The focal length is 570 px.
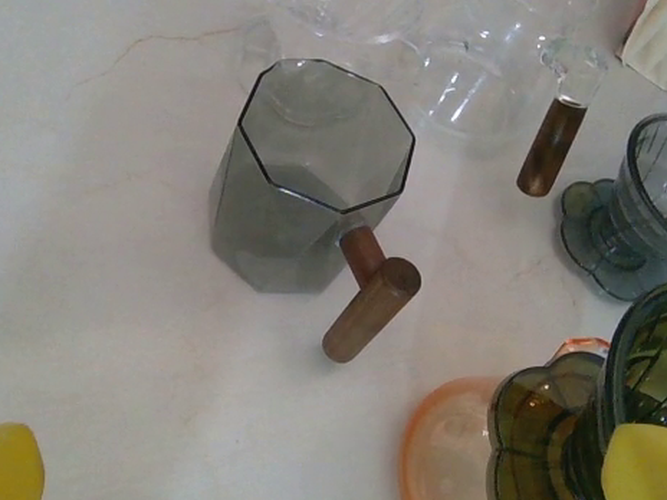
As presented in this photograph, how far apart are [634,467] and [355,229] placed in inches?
7.10

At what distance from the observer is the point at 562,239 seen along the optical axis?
38.9 cm

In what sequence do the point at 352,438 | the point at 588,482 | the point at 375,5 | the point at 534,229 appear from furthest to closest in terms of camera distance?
the point at 534,229, the point at 375,5, the point at 352,438, the point at 588,482

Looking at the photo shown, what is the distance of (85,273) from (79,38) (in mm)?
161

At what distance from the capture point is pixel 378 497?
11.36 inches

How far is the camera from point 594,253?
387mm

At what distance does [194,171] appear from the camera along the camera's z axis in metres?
0.334

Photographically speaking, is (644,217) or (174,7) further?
(174,7)

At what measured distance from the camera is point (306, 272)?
295 mm

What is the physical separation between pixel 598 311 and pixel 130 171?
0.313 m

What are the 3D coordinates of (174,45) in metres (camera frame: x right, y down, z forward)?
(-0.105, -0.136, 0.368)

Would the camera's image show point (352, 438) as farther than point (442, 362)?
No

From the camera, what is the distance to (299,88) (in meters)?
0.261

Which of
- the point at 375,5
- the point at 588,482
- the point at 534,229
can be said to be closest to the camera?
the point at 588,482

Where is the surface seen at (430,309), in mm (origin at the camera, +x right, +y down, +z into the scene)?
(58, 36, 344)

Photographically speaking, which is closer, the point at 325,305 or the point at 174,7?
the point at 325,305

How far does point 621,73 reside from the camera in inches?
19.87

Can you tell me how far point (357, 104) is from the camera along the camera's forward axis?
0.266 metres

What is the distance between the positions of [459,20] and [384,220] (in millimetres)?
213

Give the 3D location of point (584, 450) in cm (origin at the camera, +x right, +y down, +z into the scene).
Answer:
(8.6, 6.9, 19.8)

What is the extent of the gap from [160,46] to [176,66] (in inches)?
0.74

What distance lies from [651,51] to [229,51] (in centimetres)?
36.9

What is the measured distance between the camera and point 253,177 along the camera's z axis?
24.3 cm
